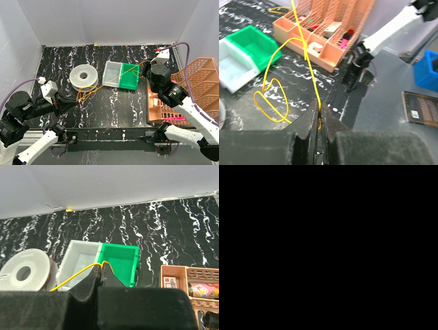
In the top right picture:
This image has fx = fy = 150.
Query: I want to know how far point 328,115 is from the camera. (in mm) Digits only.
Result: 102
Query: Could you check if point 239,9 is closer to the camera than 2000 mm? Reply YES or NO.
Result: YES
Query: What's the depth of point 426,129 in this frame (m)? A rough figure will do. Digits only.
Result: 0.62
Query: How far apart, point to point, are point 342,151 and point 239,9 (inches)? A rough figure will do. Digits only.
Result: 38
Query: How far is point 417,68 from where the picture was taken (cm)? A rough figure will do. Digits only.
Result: 78
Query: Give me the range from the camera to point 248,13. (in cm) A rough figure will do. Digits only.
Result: 76
